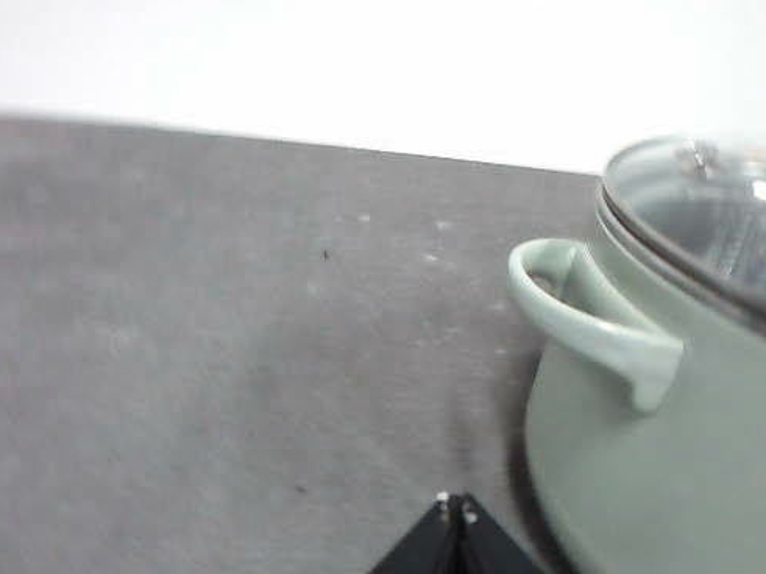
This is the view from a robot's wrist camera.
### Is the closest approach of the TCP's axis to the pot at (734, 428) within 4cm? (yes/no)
no

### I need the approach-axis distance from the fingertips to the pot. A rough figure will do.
roughly 6cm

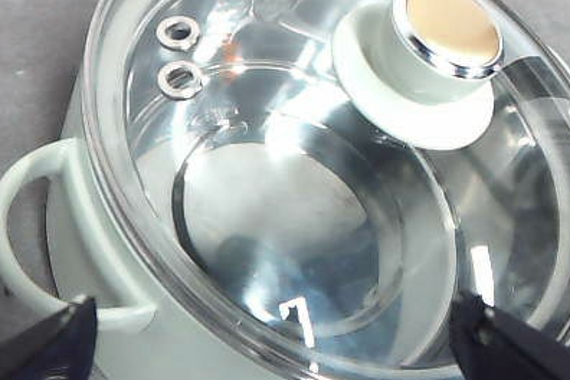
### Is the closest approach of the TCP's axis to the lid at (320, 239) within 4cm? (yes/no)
no

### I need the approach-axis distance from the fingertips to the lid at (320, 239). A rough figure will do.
roughly 23cm

